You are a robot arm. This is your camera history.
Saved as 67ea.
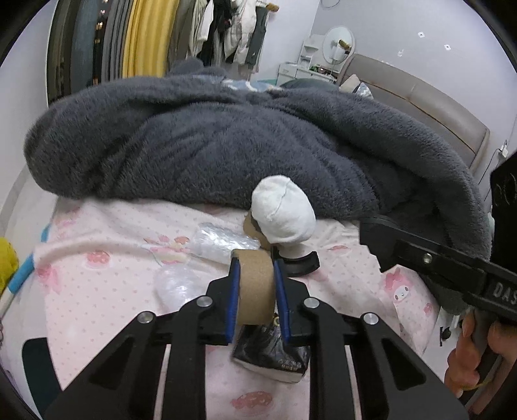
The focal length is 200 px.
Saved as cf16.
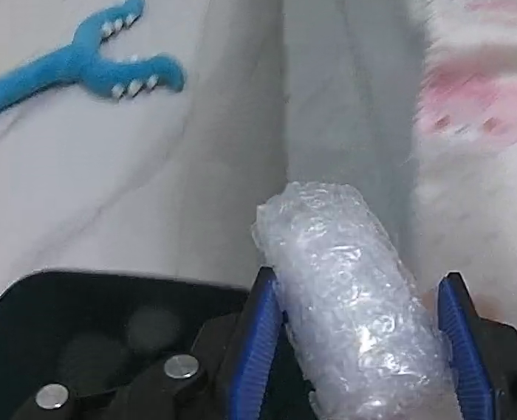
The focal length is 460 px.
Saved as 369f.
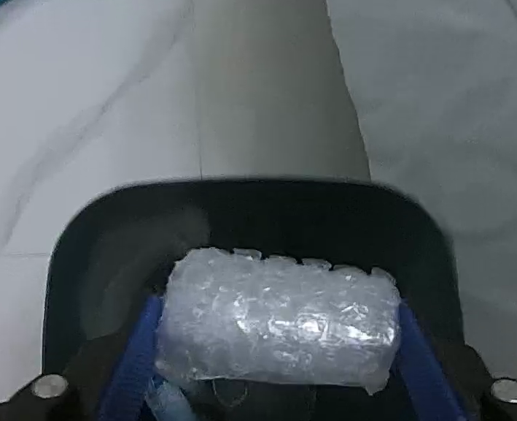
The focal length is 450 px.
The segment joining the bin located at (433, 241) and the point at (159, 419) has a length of 32 cm.
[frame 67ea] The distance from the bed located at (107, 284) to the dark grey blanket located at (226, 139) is 20 cm.
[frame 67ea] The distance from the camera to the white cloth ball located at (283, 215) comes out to 18 cm.
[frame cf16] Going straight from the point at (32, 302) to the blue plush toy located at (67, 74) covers 54 cm.
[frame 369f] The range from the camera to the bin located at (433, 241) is 24 cm.
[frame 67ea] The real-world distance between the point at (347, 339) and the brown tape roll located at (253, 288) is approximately 6 cm.
